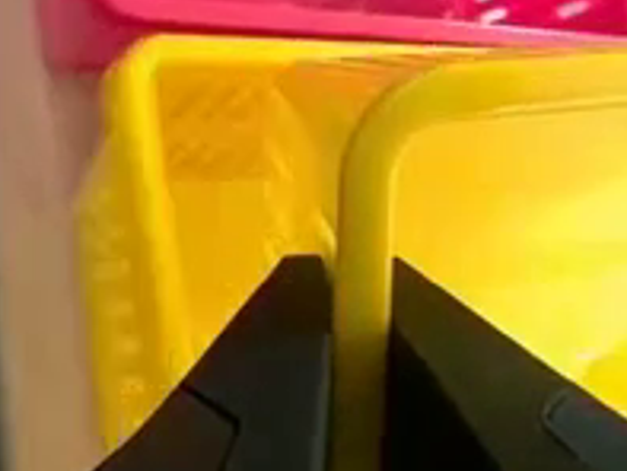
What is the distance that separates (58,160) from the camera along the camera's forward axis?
0.230m

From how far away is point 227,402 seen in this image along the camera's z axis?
7.5 centimetres

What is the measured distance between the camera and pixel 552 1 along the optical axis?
0.276 meters

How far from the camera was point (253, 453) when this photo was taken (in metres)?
0.068

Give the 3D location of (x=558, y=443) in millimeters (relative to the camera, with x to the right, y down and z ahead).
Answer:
(16, 13, 71)

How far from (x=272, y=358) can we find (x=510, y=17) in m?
0.223

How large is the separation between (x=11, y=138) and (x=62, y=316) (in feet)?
0.134

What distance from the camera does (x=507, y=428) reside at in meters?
0.072

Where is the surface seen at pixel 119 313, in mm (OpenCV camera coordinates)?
(-37, 15, 200)

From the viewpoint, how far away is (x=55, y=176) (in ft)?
0.752

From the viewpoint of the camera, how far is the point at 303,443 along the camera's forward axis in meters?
0.069

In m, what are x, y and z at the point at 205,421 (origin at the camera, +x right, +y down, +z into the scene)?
(-0.007, 0.012, 0.072)

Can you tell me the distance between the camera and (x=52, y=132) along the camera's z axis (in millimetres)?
231

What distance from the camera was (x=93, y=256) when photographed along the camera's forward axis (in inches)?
8.43
